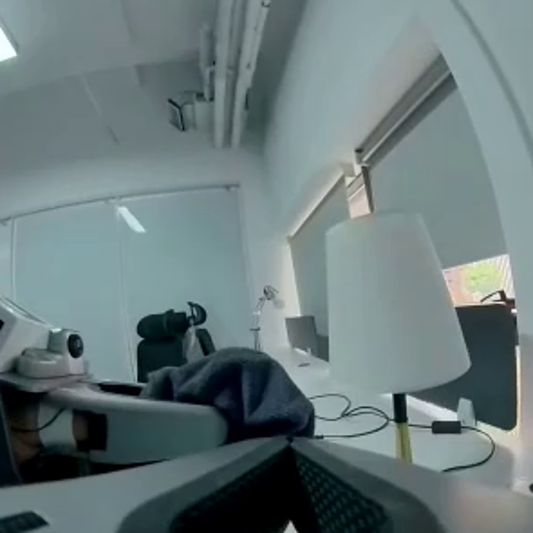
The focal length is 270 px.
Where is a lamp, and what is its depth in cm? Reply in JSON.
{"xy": [394, 329], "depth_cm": 23.9}
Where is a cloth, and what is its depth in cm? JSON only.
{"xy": [246, 387], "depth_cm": 14.8}
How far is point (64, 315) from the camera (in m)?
2.02
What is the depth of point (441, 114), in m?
0.71
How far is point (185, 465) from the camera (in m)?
0.08
